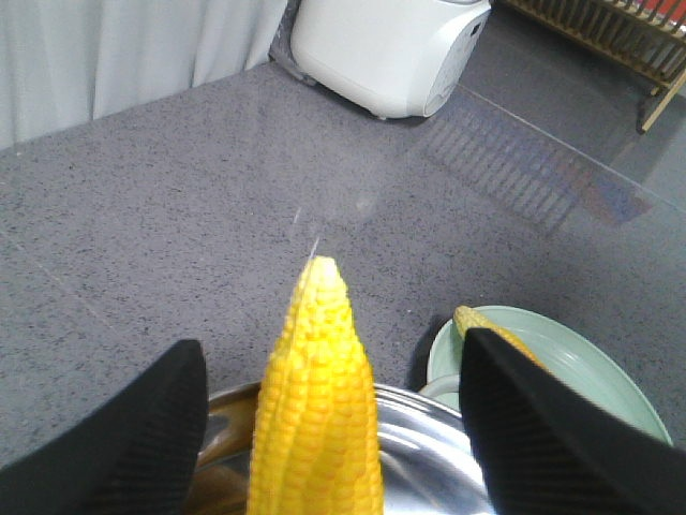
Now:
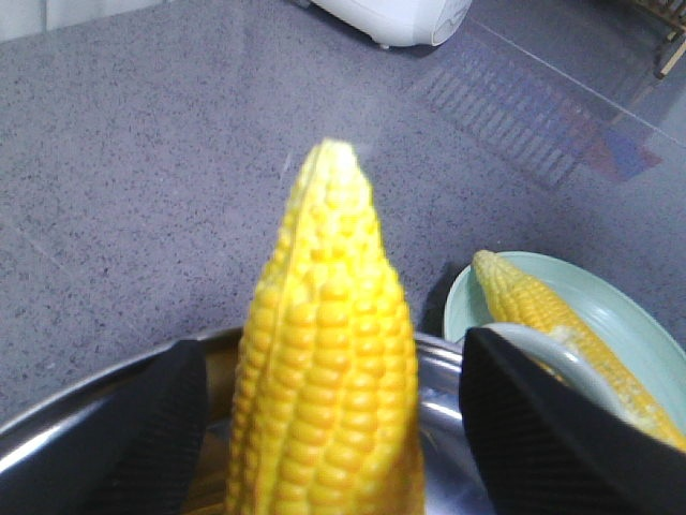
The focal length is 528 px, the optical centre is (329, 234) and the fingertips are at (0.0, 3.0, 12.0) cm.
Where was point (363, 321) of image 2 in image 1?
[338, 380]
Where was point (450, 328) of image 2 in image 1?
[434, 374]
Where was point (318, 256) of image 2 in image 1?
[310, 337]
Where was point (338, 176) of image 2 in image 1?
[324, 282]
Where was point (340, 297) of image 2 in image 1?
[324, 364]
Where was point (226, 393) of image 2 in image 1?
[244, 429]
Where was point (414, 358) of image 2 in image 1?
[373, 404]
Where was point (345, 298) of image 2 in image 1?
[327, 365]
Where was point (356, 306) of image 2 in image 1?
[334, 370]
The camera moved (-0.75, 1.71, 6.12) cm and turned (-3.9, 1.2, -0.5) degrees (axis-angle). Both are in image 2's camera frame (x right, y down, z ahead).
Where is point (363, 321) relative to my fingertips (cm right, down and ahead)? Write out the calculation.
Same point in image 1: (338, 380)
Lens distortion: small
Corrected for the turn = (338, 380) rotated by (3.9, -1.2, 0.5) degrees = (326, 342)
Parallax in x = 326 - 363 = -37 px
Pixels from centre = 326 - 329 = -3 px
Depth = (focal length × move right - pixels from centre × move ahead) / parallax = (528 × (-0.75) - (-3) × 6.12) / (-37) = (-396 - (-18.36)) / (-37) = -377.64 / (-37) = 10.2 cm
Right of the camera = (x - centre x) × depth / focal length = (363 - 329) × 10.2 / 528 = 0.7 cm
Down from the camera = (y - centre y) × depth / focal length = (321 - 234) × 10.2 / 528 = 1.7 cm
Offset = (right, down, depth) - fingertips = (0.7, 1.7, 10.2) - (0.0, 3.0, 12.0) = (0.7, -1.3, -1.8) cm
Between the fingers? no
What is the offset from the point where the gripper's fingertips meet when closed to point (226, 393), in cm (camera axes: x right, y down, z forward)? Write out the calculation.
Same point in image 1: (244, 429)
Lens distortion: small
Corrected for the turn = (244, 429) rotated by (3.9, -1.2, 0.5) degrees = (233, 389)
Parallax in x = 233 - 226 = 7 px, too small to triangulate
Depth by eye ≈ 13.6 cm
Right of the camera = (x - centre x) × depth / focal length = (226 - 329) × 13.6 / 528 = -2.7 cm
Down from the camera = (y - centre y) × depth / focal length = (393 - 234) × 13.6 / 528 = 4.1 cm
Offset = (right, down, depth) - fingertips = (-2.7, 4.1, 13.6) - (0.0, 3.0, 12.0) = (-2.7, 1.1, 1.6) cm
Between the fingers? maybe
